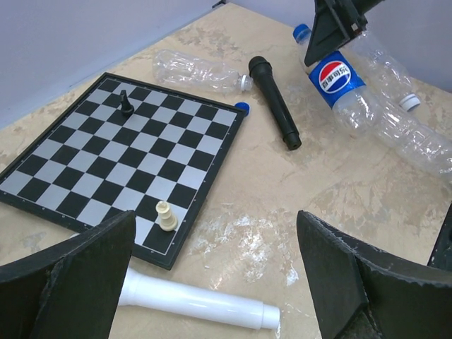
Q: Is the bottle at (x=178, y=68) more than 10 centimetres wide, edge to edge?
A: No.
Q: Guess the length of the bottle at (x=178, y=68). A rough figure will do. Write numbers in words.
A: Twenty centimetres.
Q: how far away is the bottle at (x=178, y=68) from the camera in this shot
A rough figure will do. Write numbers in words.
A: Fifty-six centimetres.
